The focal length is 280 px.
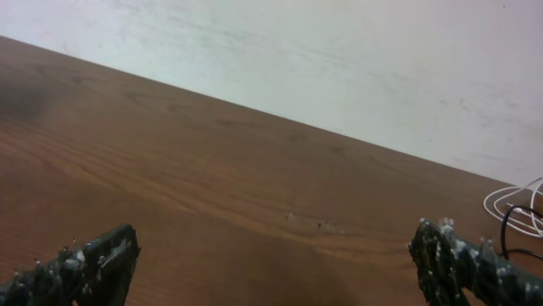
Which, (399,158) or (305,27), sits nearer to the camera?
(305,27)

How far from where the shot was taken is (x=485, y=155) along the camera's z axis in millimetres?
589

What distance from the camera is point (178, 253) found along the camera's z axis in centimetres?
27.6

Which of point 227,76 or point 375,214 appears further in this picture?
point 227,76

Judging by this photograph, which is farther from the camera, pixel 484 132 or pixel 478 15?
pixel 484 132

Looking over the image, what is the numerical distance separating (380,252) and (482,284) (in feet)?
0.99

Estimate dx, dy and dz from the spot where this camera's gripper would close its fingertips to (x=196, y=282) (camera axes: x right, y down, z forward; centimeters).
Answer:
(-6.7, 8.6, 16.0)

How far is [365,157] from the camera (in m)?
0.55

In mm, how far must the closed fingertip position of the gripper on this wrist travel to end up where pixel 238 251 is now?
215

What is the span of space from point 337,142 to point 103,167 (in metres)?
0.42

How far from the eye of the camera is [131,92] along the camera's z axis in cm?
55.5

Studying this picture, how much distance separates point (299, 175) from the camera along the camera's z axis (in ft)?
1.45

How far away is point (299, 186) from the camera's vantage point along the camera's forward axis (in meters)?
0.42

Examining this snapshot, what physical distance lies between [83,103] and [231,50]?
29.1 cm

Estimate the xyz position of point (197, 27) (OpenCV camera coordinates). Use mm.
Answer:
(-146, -253, 560)

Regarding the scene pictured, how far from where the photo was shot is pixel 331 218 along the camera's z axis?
14.66 inches

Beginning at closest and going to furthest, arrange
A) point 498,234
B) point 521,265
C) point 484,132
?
point 521,265 < point 498,234 < point 484,132

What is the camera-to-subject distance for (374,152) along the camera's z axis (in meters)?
0.58

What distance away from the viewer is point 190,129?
484 mm

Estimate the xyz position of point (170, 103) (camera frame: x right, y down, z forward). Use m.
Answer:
(-0.199, -0.098, 0.553)

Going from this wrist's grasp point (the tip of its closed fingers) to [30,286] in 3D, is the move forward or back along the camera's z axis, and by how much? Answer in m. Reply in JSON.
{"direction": "back", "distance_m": 0.036}

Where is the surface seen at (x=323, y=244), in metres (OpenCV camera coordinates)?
(0.066, 0.111, 0.331)

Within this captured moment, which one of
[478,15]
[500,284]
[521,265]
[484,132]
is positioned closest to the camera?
[500,284]

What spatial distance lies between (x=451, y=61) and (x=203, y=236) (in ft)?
1.76

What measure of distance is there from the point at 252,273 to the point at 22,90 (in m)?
0.50

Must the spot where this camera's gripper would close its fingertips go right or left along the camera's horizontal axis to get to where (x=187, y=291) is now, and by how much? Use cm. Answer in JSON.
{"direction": "left", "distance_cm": 7.3}

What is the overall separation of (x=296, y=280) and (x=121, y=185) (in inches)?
9.19
